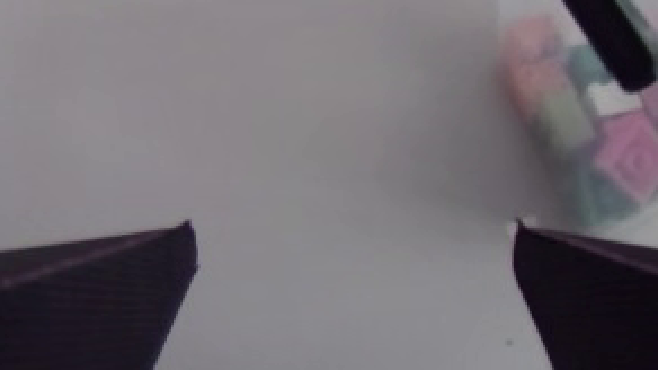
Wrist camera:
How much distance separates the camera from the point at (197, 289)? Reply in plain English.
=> The point at (197, 289) lies at roughly 0.280 metres from the camera.
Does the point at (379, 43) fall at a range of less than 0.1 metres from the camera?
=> no
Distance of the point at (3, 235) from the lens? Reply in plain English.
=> Along the camera's viewing axis, the point at (3, 235) is 0.308 metres out.
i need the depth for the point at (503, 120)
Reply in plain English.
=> Seen from the camera, the point at (503, 120) lies at a depth of 0.298 metres.
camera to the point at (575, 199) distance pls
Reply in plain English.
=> The depth of the point at (575, 199) is 0.255 metres.
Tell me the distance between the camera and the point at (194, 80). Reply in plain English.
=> The point at (194, 80) has a depth from the camera of 0.337 metres.
